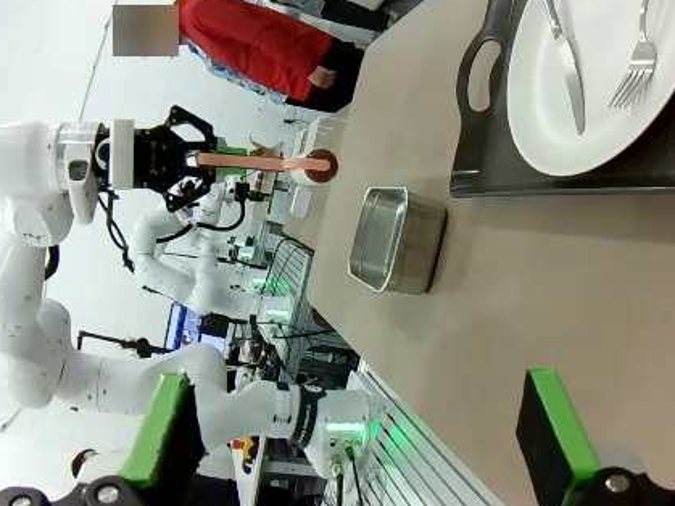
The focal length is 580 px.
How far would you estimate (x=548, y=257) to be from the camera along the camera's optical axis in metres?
0.46

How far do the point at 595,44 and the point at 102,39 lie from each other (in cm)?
488.8

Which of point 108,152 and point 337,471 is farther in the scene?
point 337,471

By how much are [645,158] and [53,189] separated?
2.118ft

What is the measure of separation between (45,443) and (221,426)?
4.29 meters

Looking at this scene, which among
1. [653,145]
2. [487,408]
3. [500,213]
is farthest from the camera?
[500,213]

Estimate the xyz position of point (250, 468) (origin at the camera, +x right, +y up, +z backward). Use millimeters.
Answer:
(-365, -887, -2294)

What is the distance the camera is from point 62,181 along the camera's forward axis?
0.67 m

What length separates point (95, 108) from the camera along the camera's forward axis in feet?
15.15

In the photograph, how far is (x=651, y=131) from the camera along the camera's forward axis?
358 mm

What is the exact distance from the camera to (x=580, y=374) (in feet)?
1.26

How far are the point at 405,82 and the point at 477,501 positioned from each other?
664 millimetres

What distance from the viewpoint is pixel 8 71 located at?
427.7cm

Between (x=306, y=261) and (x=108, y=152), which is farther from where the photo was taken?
(x=306, y=261)

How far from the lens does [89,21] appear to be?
4.40 meters

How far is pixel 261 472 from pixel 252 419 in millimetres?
1290

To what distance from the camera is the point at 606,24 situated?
1.342 feet

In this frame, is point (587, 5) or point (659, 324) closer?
point (659, 324)

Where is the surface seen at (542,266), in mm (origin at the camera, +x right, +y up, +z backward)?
(169, -12, -466)

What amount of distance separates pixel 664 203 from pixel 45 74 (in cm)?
507.5

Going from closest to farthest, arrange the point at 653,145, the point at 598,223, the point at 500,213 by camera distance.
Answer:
1. the point at 653,145
2. the point at 598,223
3. the point at 500,213

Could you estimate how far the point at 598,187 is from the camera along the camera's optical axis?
39.7 cm

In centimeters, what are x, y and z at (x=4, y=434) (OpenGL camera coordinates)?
(-292.2, -159.2, -438.3)
